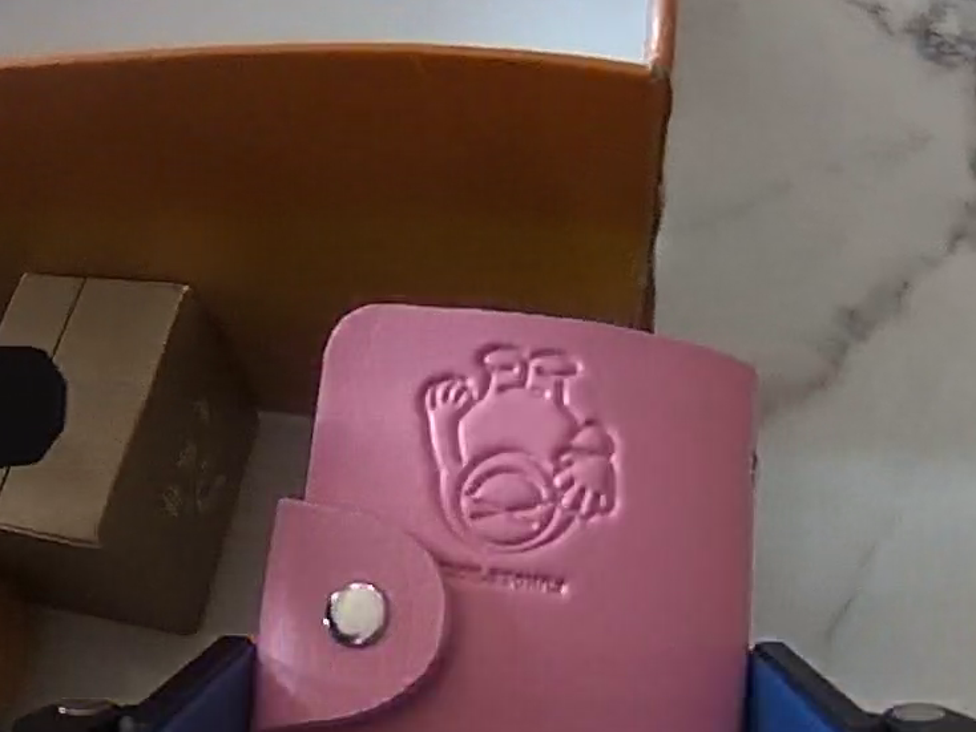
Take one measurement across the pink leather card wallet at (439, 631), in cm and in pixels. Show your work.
True size ≈ 6.6 cm
Edge pixels: (261, 615), (745, 659)
Size in pixels = √((745 - 261)² + (659 - 615)²) = 486 px
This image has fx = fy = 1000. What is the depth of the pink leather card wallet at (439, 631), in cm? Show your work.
Distance = focal length · true size / size in pixels = 1000 · 6.6 / 486 = 13.6 cm
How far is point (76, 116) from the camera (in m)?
0.15
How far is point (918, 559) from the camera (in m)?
0.22
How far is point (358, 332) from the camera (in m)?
0.15
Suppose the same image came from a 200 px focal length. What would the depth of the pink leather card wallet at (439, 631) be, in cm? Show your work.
Distance = focal length · true size / size in pixels = 200 · 6.6 / 486 = 2.7 cm
